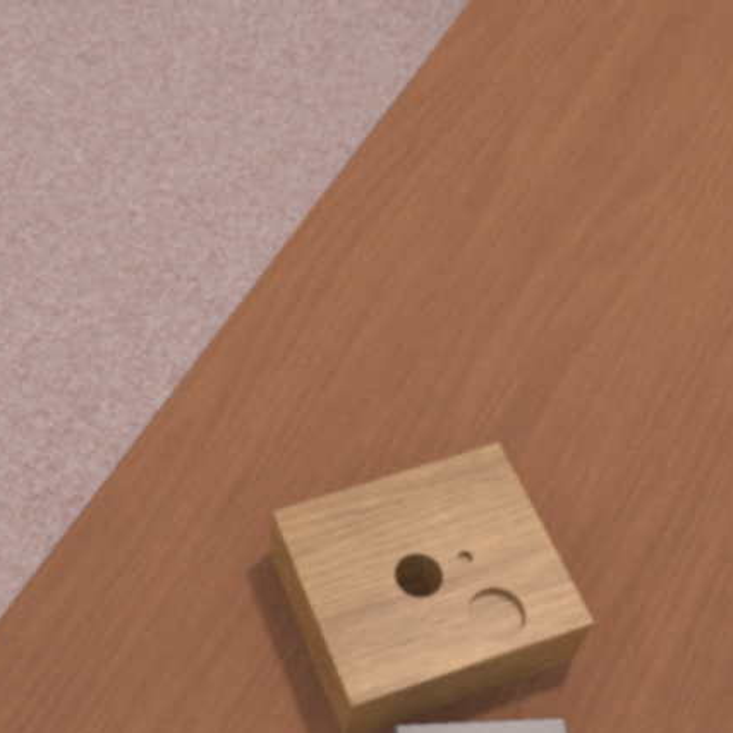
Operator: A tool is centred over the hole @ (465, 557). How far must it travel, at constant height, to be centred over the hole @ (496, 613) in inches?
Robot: 1.3
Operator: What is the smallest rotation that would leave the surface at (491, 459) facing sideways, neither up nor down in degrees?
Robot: 90
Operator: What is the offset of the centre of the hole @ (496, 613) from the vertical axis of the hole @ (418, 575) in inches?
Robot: 1.7
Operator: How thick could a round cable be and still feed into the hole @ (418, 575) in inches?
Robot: 1.0
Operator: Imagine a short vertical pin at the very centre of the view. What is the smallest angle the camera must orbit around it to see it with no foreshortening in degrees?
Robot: 55
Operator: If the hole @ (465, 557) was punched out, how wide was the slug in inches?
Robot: 0.3
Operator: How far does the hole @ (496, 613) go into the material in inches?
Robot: 0.2
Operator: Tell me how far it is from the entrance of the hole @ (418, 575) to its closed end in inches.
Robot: 1.2
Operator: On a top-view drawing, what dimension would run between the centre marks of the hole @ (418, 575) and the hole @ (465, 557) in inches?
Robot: 1.0
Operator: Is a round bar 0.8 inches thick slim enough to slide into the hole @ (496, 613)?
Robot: Yes.
